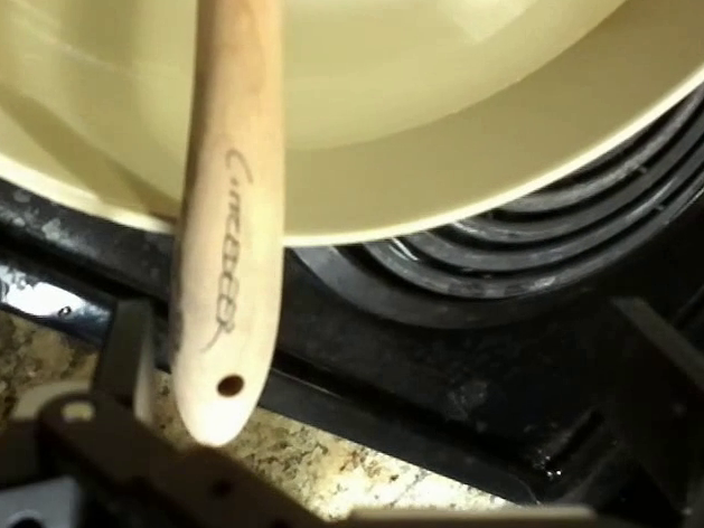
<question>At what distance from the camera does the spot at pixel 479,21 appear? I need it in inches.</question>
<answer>The depth is 9.2 inches.</answer>
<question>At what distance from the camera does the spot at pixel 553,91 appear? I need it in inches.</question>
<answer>The depth is 9.1 inches.</answer>
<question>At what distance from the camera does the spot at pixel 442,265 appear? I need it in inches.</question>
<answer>The depth is 11.7 inches.</answer>
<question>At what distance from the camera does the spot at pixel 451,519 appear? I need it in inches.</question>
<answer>The depth is 3.9 inches.</answer>
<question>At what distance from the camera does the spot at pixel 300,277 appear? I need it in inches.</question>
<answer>The depth is 11.1 inches.</answer>
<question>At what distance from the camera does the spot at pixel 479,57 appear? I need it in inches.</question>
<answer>The depth is 9.2 inches.</answer>
